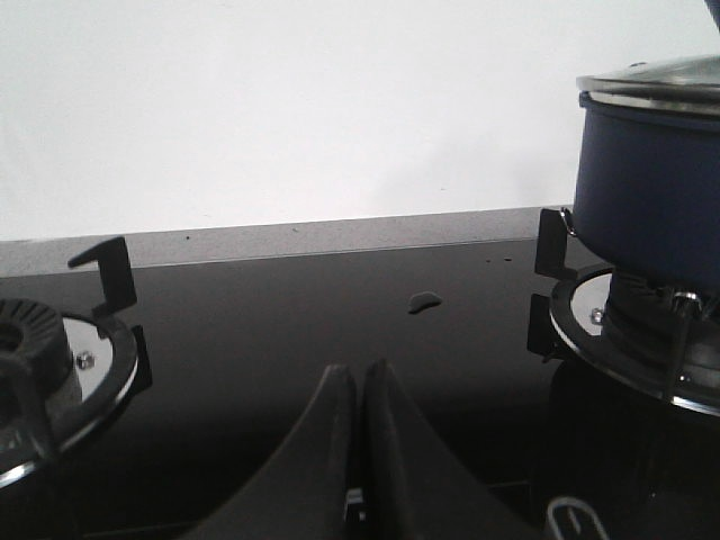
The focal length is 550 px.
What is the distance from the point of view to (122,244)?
14.88 inches

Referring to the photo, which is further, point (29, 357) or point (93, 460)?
point (29, 357)

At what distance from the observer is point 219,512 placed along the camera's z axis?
60mm

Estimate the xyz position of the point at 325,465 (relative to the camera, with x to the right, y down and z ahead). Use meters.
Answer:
(-0.004, 0.027, 0.069)

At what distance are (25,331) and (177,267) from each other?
163 mm

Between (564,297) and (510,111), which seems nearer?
(564,297)

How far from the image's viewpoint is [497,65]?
1.730 ft

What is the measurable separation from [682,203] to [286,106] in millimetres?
354

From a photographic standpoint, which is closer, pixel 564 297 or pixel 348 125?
pixel 564 297

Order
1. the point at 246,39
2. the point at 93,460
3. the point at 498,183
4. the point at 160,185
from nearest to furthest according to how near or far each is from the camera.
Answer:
1. the point at 93,460
2. the point at 246,39
3. the point at 160,185
4. the point at 498,183

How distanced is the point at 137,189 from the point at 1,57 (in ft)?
0.490

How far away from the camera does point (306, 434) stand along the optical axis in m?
0.078

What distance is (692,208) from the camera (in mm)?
254

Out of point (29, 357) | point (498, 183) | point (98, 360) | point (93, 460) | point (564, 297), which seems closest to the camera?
point (93, 460)

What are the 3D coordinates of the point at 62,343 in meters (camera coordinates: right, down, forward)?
(-0.172, 0.055, 0.323)

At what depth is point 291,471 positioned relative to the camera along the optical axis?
2.65 inches

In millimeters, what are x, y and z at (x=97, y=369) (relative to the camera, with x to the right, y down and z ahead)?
(-158, 73, 337)

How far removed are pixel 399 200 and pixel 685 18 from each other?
0.322 meters

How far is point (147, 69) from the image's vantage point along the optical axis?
1.595ft

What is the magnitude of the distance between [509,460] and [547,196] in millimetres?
382

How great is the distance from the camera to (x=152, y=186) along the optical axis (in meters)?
0.528

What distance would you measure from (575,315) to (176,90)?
1.244 feet

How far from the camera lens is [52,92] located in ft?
1.586
